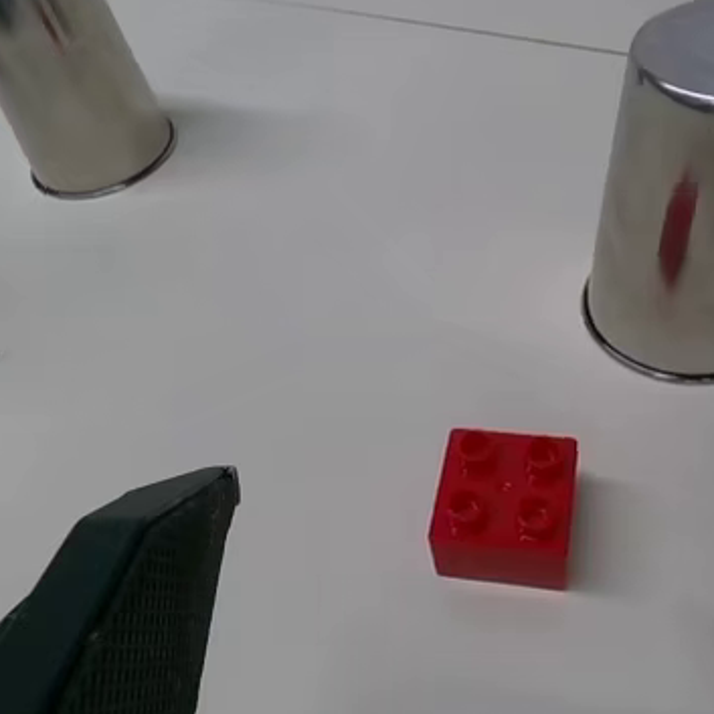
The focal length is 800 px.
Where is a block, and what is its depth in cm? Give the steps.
Pixel: (506, 510)
Opposite edges: (497, 580), (510, 431)
Span in pixels = √((510 − 497)² + (580 − 431)²) = 150 px
Actual span ≈ 3.4 cm
Distance = focal length × actual span ÷ span in pixels = 800 × 3.4 ÷ 150 = 18.1 cm
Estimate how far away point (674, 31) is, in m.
0.180
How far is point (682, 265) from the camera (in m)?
0.194
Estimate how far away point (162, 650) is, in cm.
7.5
